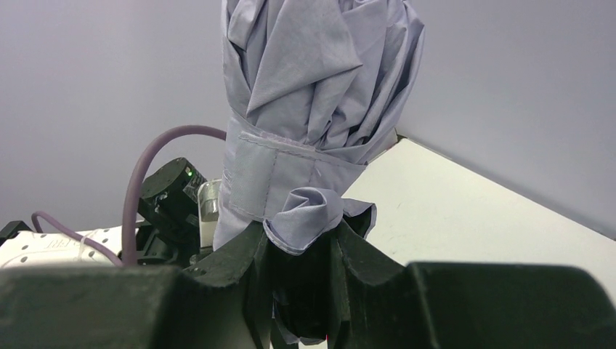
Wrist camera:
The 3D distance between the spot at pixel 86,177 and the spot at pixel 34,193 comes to 9.8 cm.
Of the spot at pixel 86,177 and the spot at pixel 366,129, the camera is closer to the spot at pixel 366,129.
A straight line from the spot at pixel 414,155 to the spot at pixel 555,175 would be 35.4 cm long.
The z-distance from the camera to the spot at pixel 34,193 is 64.0 cm.
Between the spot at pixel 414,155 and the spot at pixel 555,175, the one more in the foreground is the spot at pixel 555,175.
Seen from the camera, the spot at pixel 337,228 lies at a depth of 11.0 cm.
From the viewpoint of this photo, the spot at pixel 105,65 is 60.3 cm away.
